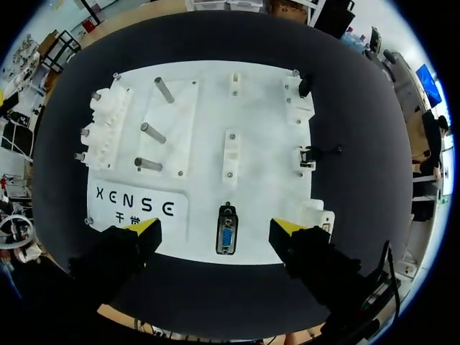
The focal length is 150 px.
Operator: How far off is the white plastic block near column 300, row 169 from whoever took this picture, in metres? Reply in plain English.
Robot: The photo places the white plastic block near column 300, row 169 at a depth of 0.142 metres.
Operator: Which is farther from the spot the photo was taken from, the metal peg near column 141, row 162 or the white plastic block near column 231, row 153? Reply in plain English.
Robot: In this photo, of the metal peg near column 141, row 162 and the white plastic block near column 231, row 153, the more distant one is the white plastic block.
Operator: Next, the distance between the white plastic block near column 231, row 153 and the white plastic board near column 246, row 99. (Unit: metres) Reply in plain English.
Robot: The 3D distance between the white plastic block near column 231, row 153 and the white plastic board near column 246, row 99 comes to 0.069 metres.
